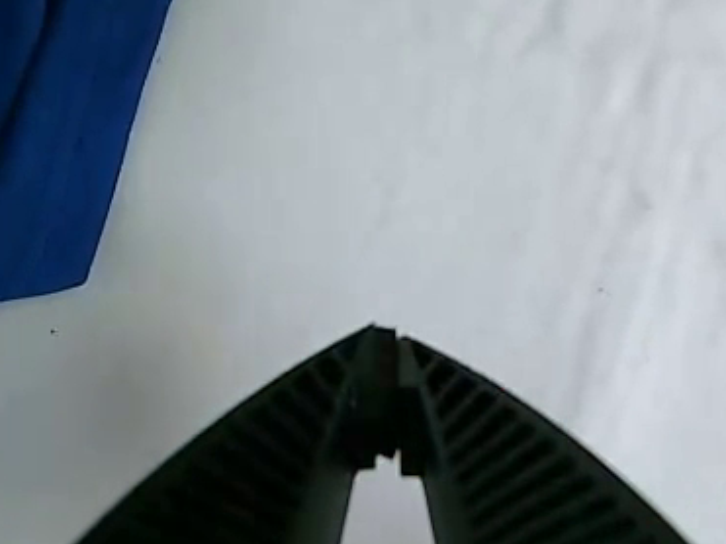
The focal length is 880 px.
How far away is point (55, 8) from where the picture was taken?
21.0 centimetres

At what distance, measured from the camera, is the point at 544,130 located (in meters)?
0.202

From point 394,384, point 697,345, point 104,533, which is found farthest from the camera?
point 697,345

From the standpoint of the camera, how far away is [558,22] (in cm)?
19.7

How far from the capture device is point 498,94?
7.98 inches

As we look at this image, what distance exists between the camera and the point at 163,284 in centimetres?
23.1

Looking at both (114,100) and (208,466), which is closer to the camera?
(208,466)

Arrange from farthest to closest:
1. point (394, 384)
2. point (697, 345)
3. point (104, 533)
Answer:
point (697, 345), point (394, 384), point (104, 533)

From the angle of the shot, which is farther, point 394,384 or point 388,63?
point 388,63

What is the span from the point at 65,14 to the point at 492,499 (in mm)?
163

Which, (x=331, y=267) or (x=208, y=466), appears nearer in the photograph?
(x=208, y=466)

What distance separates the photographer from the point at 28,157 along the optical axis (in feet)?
0.710

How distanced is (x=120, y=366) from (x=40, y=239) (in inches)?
1.53

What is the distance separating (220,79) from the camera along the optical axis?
21.7 centimetres

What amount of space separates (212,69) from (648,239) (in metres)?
0.112

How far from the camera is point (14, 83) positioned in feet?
0.698

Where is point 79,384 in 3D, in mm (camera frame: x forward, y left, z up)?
(241, 74, -29)

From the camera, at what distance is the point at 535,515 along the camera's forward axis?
95 millimetres

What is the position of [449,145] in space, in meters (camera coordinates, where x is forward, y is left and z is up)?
(0.208, -0.020, 0.030)

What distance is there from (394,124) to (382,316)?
47 millimetres

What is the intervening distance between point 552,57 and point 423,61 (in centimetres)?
3.0

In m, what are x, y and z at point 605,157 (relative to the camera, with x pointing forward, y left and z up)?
(0.200, -0.056, 0.026)
